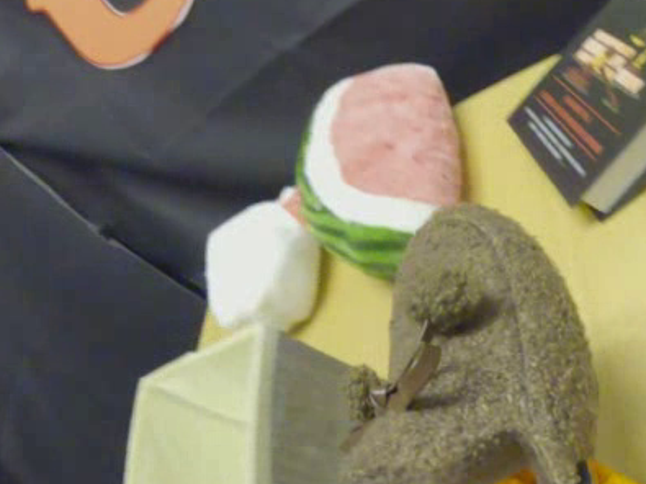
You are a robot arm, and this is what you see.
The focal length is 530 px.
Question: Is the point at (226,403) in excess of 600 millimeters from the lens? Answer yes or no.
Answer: No.

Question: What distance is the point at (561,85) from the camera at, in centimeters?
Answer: 42.8 centimeters.

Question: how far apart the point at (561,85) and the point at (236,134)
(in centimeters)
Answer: 57.6 centimeters.

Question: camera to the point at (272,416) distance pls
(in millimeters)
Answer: 277 millimeters.

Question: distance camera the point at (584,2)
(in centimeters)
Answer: 58.0 centimeters.

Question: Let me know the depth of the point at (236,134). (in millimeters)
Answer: 871 millimeters.

